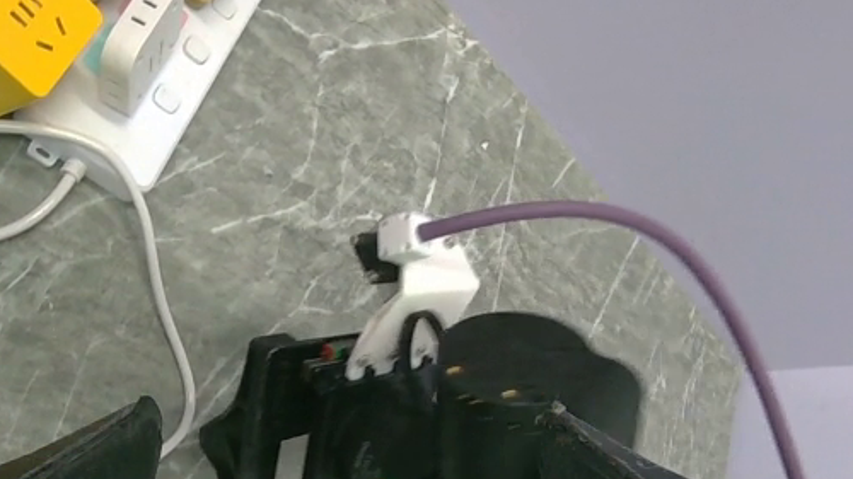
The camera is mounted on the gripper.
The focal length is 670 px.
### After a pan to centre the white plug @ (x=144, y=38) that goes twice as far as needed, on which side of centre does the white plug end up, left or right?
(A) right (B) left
A

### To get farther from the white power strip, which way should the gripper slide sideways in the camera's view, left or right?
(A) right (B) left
A

